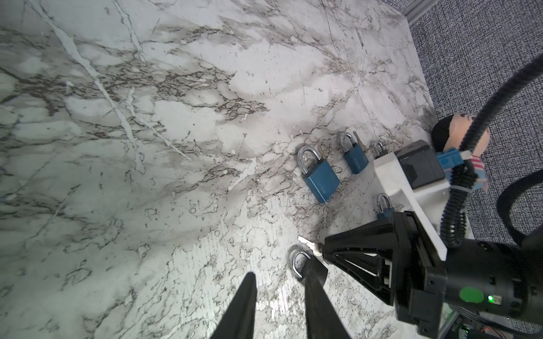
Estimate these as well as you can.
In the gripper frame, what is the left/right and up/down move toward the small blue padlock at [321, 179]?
6 centimeters to the right, then 3 centimeters down.
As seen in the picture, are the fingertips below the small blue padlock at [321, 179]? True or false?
True.
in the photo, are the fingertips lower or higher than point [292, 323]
Higher.
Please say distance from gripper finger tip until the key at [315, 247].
16 centimeters.
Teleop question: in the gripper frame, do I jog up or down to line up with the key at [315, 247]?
Down.
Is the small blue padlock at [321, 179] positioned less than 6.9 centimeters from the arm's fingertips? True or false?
False.
